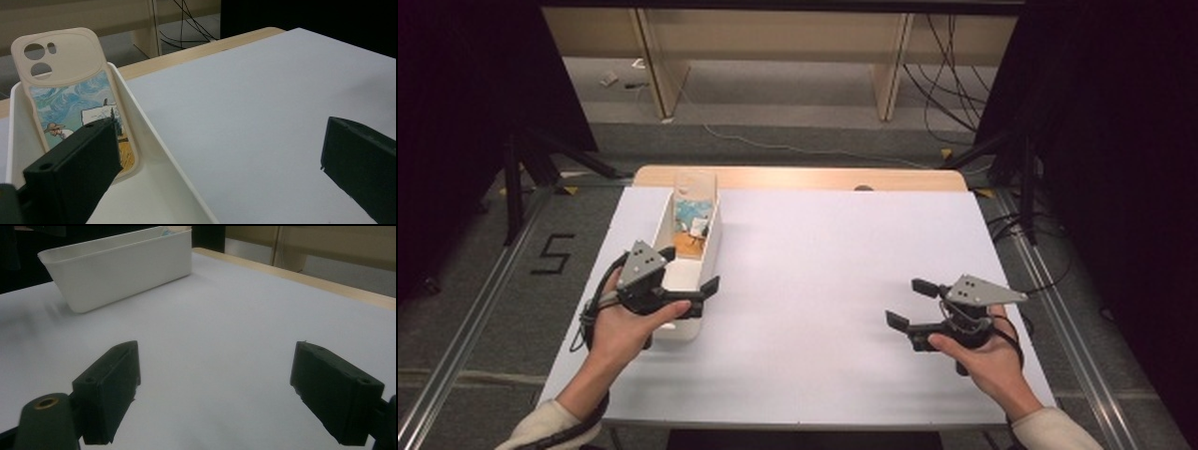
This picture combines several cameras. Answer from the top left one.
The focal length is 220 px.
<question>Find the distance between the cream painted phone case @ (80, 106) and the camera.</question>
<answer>Approx. 22.9 centimeters.</answer>
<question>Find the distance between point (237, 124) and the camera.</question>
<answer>Approx. 31.6 centimeters.</answer>
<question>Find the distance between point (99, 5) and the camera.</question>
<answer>Approx. 142.0 centimeters.</answer>
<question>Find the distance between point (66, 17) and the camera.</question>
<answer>Approx. 137.4 centimeters.</answer>
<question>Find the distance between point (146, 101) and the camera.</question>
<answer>Approx. 35.7 centimeters.</answer>
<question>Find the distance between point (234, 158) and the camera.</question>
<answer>Approx. 26.5 centimeters.</answer>
